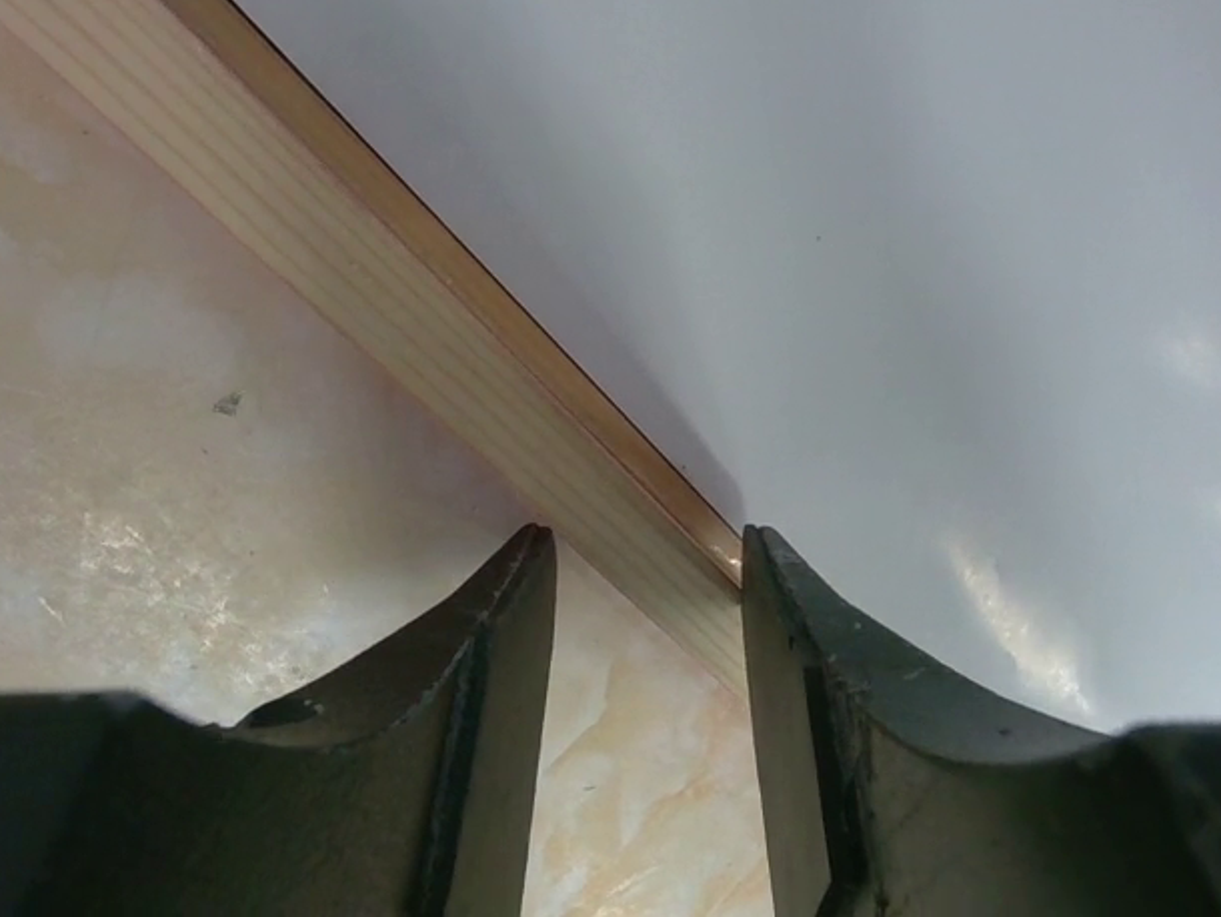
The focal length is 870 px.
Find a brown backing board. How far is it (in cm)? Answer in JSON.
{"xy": [127, 21], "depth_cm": 10.4}
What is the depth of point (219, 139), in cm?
11.1
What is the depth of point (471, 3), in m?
0.123
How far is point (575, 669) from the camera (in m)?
0.164
